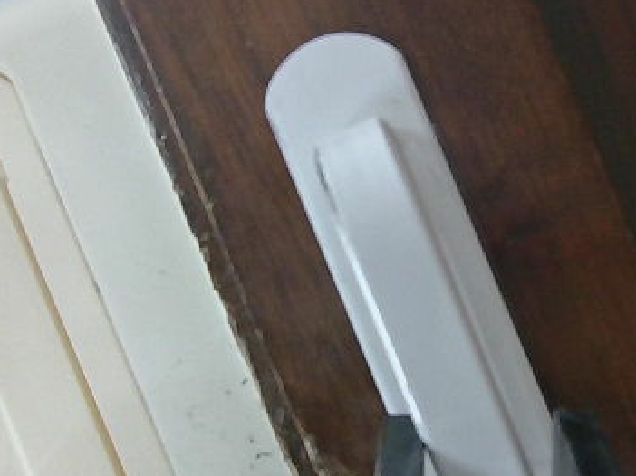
What depth does the camera see the spot seen at (616, 73) at? Round it.
19 cm, roughly.

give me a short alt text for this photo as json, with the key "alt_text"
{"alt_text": "close-up of a pale, round-ended handle-like piece against dark brown wood, with an off-white panel on the left"}

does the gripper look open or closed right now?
it looks at least partly open, with a gap between the two dark fingertips at the bottom edge.

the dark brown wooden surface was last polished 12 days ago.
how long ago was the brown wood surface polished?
12 days ago

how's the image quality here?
it's a bit soft and grainy, but the main shapes are still easy to make out.

